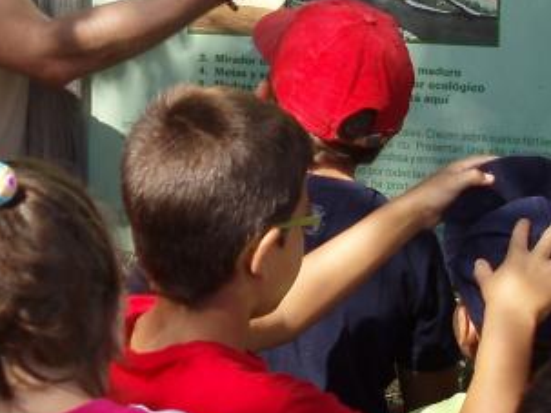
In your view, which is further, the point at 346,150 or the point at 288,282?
the point at 346,150

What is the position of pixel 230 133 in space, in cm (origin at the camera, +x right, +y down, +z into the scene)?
(-7, -11, 260)

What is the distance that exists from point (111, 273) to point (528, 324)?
0.72 m

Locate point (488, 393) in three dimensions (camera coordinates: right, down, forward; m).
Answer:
(0.31, 0.28, 2.63)

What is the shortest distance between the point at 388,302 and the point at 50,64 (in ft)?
3.20

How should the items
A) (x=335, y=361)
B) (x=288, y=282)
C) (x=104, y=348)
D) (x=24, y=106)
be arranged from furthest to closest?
1. (x=24, y=106)
2. (x=335, y=361)
3. (x=288, y=282)
4. (x=104, y=348)

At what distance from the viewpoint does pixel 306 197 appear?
2.72m

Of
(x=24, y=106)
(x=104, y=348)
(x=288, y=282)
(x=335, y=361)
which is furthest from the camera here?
(x=24, y=106)

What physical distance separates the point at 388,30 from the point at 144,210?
2.78ft

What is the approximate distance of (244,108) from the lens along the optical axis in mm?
2640

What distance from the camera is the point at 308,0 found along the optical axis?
149 inches

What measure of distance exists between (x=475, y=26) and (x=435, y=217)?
0.93m

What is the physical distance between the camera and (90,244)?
2.23m

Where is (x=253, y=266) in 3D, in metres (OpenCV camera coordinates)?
(-0.03, 0.09, 2.57)

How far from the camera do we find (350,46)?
3179mm

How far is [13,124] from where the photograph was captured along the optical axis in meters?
3.92

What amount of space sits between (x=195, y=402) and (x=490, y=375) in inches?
18.3

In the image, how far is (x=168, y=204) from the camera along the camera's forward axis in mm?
2575

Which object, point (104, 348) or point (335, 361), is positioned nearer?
point (104, 348)

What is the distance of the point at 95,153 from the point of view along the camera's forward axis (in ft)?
13.4

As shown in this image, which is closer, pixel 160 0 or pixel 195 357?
pixel 195 357

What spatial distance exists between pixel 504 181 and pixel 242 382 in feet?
2.33

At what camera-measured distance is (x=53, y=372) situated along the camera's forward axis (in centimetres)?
216
